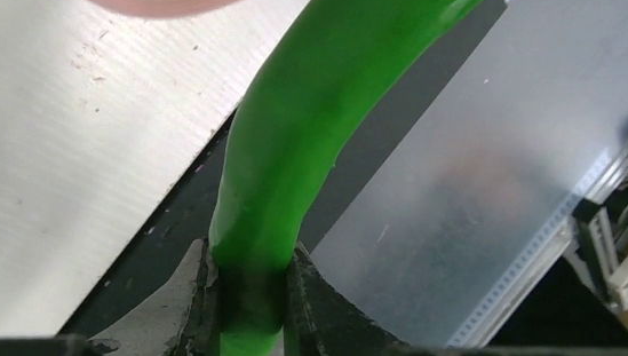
Seen from the camera, of pixel (451,278) and the green chili located at (342,81) the further one is pixel (451,278).
The Euclidean distance from the green chili located at (342,81) to pixel (437,178) measures 358mm.
A straight line from pixel (347,346) to pixel (459,168) would be 396mm long.
The range from the camera to pixel (437,178) is 434mm.
From the lens, pixel (419,31) is about 86mm away.
Pixel (459,168) lies at roughly 448mm from the camera.
The depth of pixel (347,346) is 72mm.
Depth-wise, of pixel (96,269) and pixel (228,315), the nearer is pixel (228,315).
